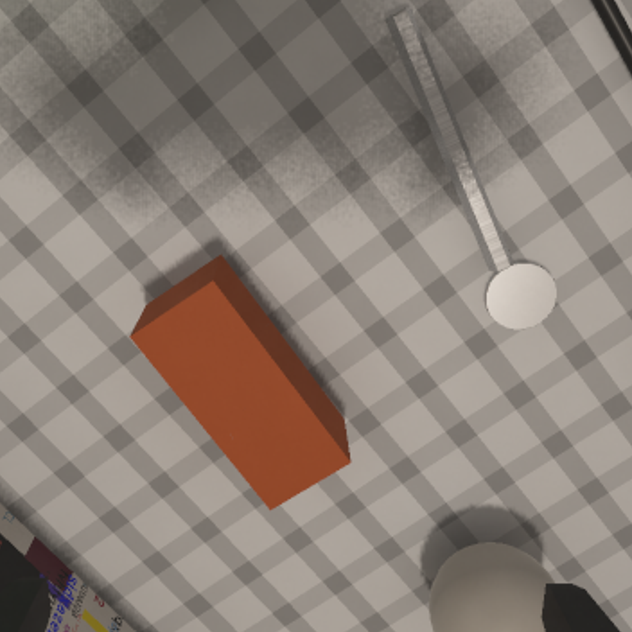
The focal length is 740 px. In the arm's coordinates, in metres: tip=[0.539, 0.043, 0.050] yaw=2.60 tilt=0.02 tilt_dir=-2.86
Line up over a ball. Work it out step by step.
Ball: at (492, 614)
Going straight down, the gripper lands at: (289, 296)
Error right in the image ~ 0.057 m
Error up in the image ~ -0.083 m
Image right, in the arm's axes = (cos(yaw), sin(yaw)) = (cos(2.60), sin(2.60)) = (-0.857, 0.516)
Image up, in the arm's axes = (-sin(yaw), cos(yaw)) = (-0.516, -0.857)
Move = error right * image right + error up * image up = 0.057 * (-0.857, 0.516) + (-0.083) * (-0.516, -0.857) = (-0.006, 0.101) m
New position = tip + move = (0.539, 0.043) + (-0.006, 0.101) = (0.533, 0.144) m
Distance to move = sqrt((-0.006)**2 + 0.101**2) = 0.101 m
Lined up before moving (within 0.02 m)? 0.101 >= 0.02, so no
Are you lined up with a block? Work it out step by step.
Block: at (243, 383)
Going straight down, the gripper lands at: (289, 296)
Error right in the image ~ -0.013 m
Error up in the image ~ -0.016 m
Image right, in the arm's axes = (cos(yaw), sin(yaw)) = (cos(2.60), sin(2.60)) = (-0.857, 0.516)
Image up, in the arm's axes = (-sin(yaw), cos(yaw)) = (-0.516, -0.857)
Move = error right * image right + error up * image up = -0.013 * (-0.857, 0.516) + (-0.016) * (-0.516, -0.857) = (0.019, 0.007) m
New position = tip + move = (0.539, 0.043) + (0.019, 0.007) = (0.558, 0.050) m
Distance to move = sqrt(0.019**2 + 0.007**2) = 0.02025 m
Lined up (within 0.02 m)? 0.02025 >= 0.02, so no
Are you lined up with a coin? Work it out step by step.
Coin: at (521, 295)
Going straight down, the gripper lands at: (289, 296)
Error right in the image ~ 0.067 m
Error up in the image ~ 0.001 m
Image right, in the arm's axes = (cos(yaw), sin(yaw)) = (cos(2.60), sin(2.60)) = (-0.857, 0.516)
Image up, in the arm's axes = (-sin(yaw), cos(yaw)) = (-0.516, -0.857)
Move = error right * image right + error up * image up = 0.067 * (-0.857, 0.516) + 0.001 * (-0.516, -0.857) = (-0.058, 0.034) m
New position = tip + move = (0.539, 0.043) + (-0.058, 0.034) = (0.481, 0.077) m
Distance to move = sqrt((-0.058)**2 + 0.034**2) = 0.067 m
Lined up (within 0.02 m)? 0.067 >= 0.02, so no
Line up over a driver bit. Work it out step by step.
Driver bit: at (449, 139)
Going straight down, the gripper lands at: (289, 296)
Error right in the image ~ 0.044 m
Error up in the image ~ 0.046 m
Image right, in the arm's axes = (cos(yaw), sin(yaw)) = (cos(2.60), sin(2.60)) = (-0.857, 0.516)
Image up, in the arm's axes = (-sin(yaw), cos(yaw)) = (-0.516, -0.857)
Move = error right * image right + error up * image up = 0.044 * (-0.857, 0.516) + 0.046 * (-0.516, -0.857) = (-0.061, -0.017) m
New position = tip + move = (0.539, 0.043) + (-0.061, -0.017) = (0.478, 0.026) m
Distance to move = sqrt((-0.061)**2 + (-0.017)**2) = 0.063 m
Lined up before moving (within 0.02 m)? 0.063 >= 0.02, so no
